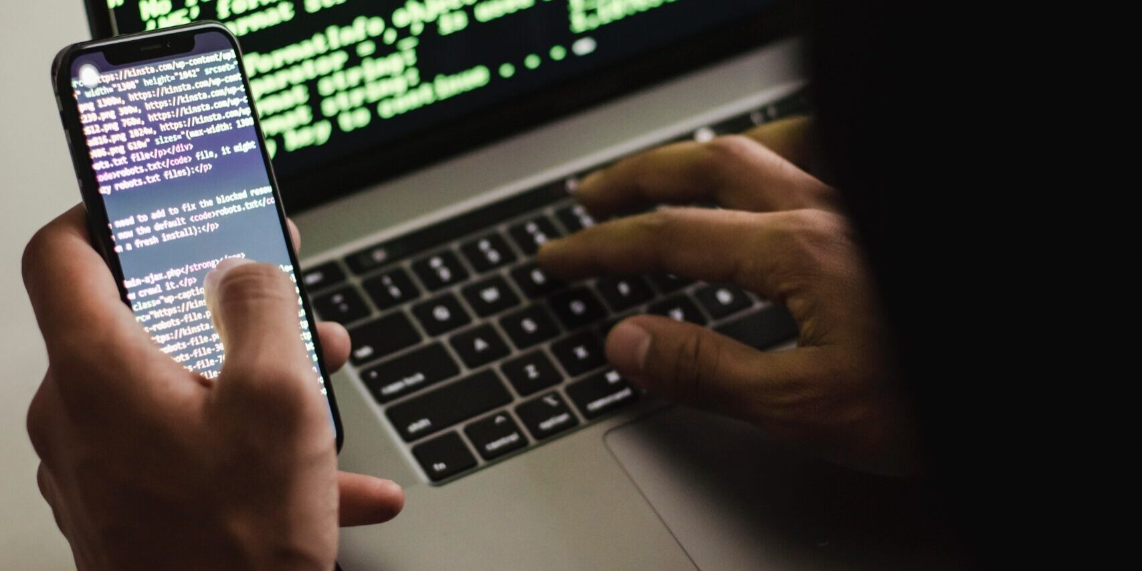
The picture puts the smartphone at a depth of 0.45 meters.
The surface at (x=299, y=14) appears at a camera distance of 0.53 meters.
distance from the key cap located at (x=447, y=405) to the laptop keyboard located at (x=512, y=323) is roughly 0.04 meters
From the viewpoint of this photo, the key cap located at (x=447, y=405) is 0.51 meters away.
